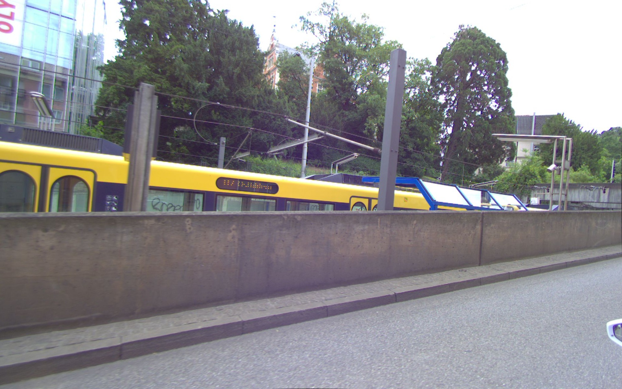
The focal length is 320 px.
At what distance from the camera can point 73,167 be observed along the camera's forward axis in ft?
18.5

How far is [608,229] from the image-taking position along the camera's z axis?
10004mm

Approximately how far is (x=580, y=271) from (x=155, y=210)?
8170mm

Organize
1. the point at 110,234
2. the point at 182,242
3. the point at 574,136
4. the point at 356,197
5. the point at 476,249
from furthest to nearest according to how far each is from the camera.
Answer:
the point at 574,136 → the point at 356,197 → the point at 476,249 → the point at 182,242 → the point at 110,234

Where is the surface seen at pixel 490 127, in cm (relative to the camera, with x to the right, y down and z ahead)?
(1972, -746, 3553)

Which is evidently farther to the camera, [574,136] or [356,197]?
[574,136]

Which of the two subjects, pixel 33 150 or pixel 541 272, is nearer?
pixel 33 150

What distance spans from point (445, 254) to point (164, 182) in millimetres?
5638

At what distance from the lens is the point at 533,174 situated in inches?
965

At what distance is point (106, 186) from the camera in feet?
19.5

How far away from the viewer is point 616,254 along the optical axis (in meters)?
8.86

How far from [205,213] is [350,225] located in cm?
213

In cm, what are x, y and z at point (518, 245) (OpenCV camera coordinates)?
(470, 108, 732)

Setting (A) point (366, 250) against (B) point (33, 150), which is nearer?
(A) point (366, 250)

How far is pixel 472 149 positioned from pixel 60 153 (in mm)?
40961

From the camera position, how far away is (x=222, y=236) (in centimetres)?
379

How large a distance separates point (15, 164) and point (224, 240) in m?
4.20

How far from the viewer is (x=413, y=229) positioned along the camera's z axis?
18.0 ft

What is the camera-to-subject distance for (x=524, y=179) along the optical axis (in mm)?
24582

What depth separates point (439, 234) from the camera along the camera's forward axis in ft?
19.3

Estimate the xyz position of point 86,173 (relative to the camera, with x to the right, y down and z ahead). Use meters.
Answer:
(-4.08, -0.41, 5.73)

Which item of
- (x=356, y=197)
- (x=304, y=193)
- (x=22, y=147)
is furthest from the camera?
(x=356, y=197)

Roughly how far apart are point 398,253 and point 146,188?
3852mm
